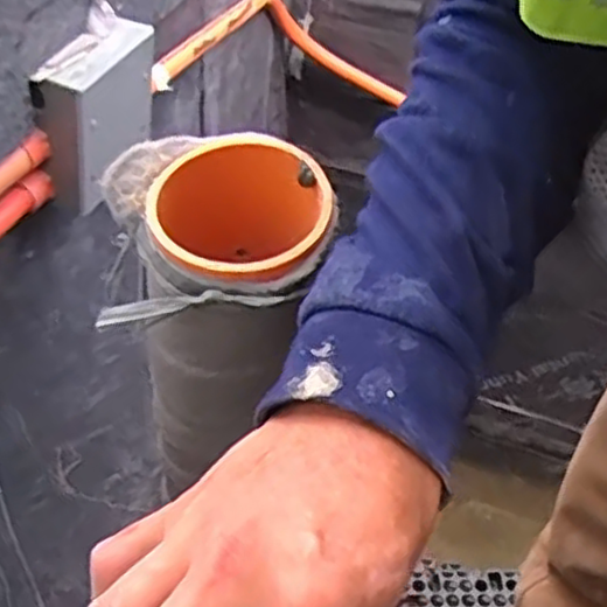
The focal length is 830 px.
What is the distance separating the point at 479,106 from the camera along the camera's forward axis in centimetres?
33.1

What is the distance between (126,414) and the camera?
3.419 ft

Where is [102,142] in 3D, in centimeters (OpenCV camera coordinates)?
(-15.7, -12.2, 65.5)

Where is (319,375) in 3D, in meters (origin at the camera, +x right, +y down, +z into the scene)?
(0.005, 0.025, 0.274)

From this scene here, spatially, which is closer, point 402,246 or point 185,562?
point 185,562

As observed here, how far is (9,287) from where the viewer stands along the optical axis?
70.9 centimetres

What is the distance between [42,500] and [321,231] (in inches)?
25.03

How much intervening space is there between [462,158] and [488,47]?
4.7cm

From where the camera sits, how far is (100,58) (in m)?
0.626

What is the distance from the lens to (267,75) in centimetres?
117.4

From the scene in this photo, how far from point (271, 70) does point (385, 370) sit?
0.969m

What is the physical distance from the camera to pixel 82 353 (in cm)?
88.4

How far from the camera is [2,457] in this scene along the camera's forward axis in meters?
0.778

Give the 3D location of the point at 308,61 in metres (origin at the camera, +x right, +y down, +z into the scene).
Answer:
(0.007, -0.346, 1.240)

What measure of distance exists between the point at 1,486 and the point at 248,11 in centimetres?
57.4

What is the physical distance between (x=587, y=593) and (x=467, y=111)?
1.706ft

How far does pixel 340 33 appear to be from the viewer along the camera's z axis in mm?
1195

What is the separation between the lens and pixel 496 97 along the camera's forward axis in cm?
33.5

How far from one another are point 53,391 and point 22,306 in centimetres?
14.0
